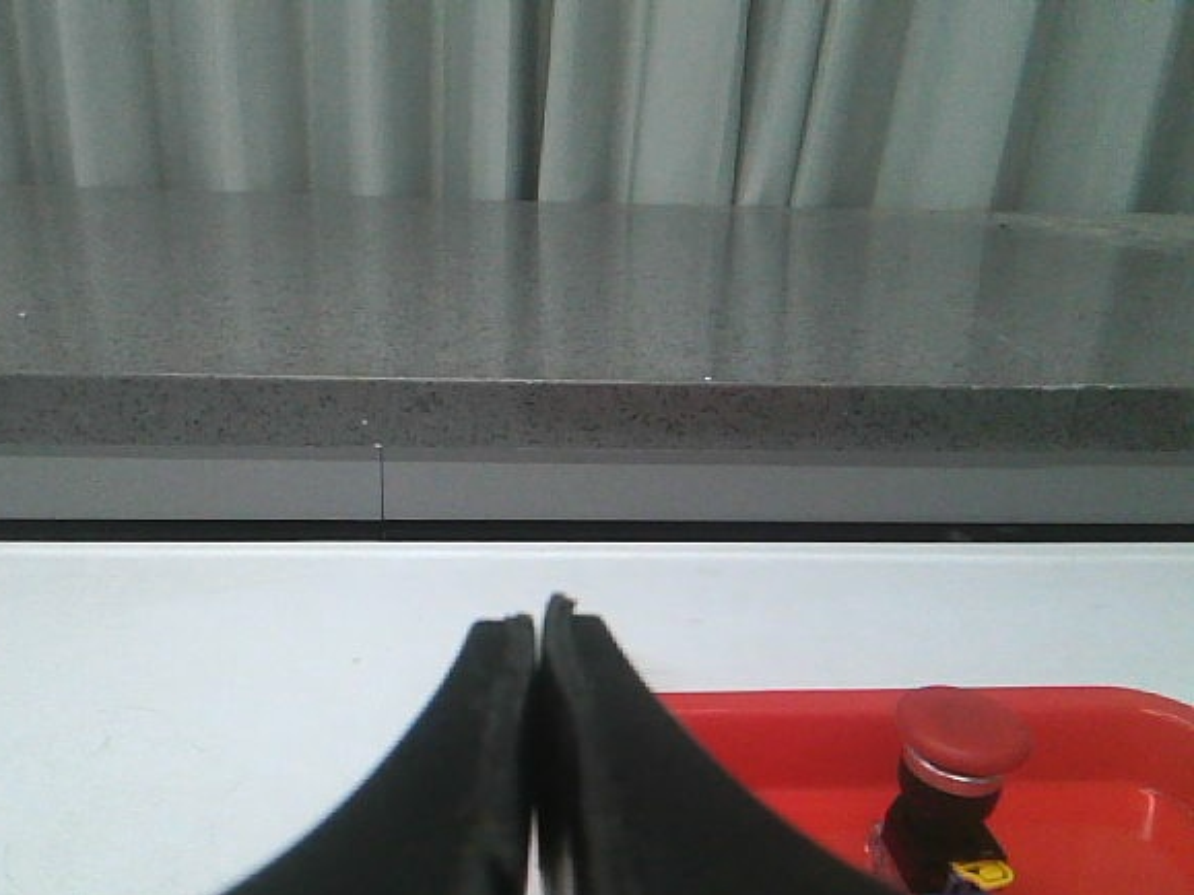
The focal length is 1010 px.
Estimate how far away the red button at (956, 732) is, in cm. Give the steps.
True span ~ 3.7 cm
Edges: (900, 732), (1030, 732)
Span in the image = 1030 - 900 = 130 px
Depth = focal length * true span / span in the image = 1010 * 3.7 / 130 = 28.7 cm
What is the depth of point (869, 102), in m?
1.188
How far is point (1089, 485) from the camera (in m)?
0.592
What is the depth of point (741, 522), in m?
0.593
